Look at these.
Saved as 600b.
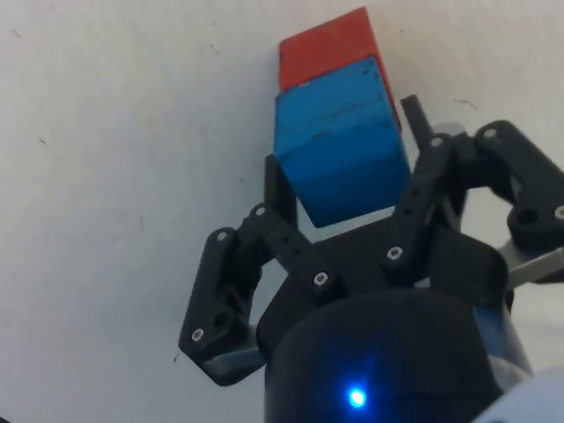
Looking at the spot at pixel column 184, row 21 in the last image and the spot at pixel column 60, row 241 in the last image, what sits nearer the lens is the spot at pixel column 184, row 21 in the last image.
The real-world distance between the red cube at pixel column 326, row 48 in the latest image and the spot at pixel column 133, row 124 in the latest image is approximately 13.2 centimeters.
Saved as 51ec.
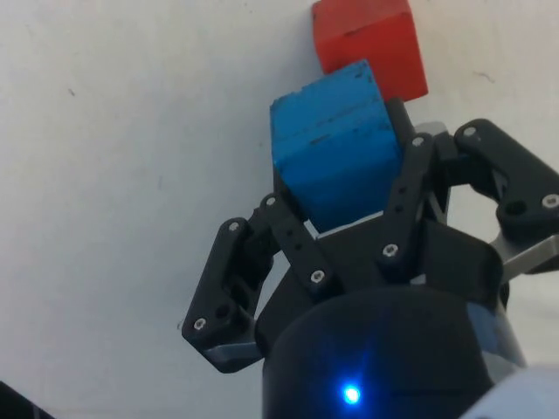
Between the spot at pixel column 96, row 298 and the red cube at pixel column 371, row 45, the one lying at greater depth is the spot at pixel column 96, row 298.
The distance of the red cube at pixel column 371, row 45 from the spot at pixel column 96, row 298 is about 34.0 centimeters.
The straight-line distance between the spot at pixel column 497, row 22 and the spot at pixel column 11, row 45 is 28.6 centimeters.
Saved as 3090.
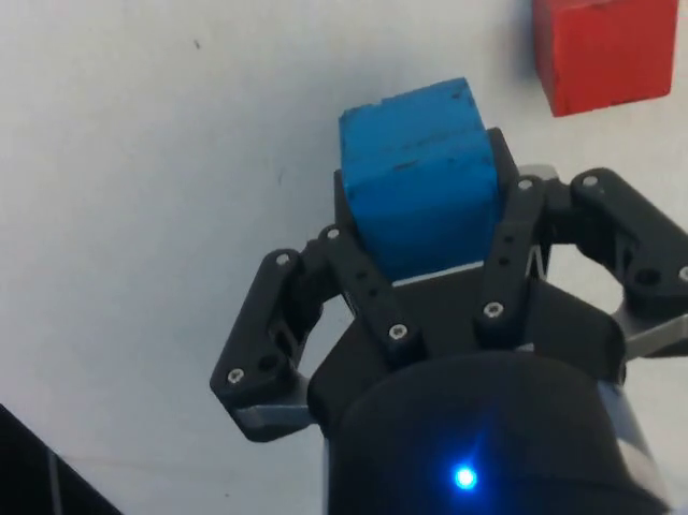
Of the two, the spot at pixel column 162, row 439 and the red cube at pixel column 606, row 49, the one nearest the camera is the red cube at pixel column 606, row 49.
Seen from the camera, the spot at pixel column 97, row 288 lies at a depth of 44.3 centimeters.
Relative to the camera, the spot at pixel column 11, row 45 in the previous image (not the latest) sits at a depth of 32.0 centimeters.
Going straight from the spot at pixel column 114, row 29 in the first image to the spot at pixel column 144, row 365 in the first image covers 32.8 centimeters.
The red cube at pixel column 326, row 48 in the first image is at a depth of 26.3 centimeters.
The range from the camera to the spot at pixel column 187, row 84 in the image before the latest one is 33.6 centimeters.
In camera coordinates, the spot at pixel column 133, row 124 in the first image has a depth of 32.7 centimeters.
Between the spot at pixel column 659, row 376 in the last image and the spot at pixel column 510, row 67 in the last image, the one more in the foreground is the spot at pixel column 510, row 67 in the last image.
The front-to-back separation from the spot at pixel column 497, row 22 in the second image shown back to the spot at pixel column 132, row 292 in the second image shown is 16.5 centimeters.
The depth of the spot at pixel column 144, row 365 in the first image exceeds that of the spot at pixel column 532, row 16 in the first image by 22.3 centimeters.
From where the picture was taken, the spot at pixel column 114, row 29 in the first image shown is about 28.7 centimeters away.
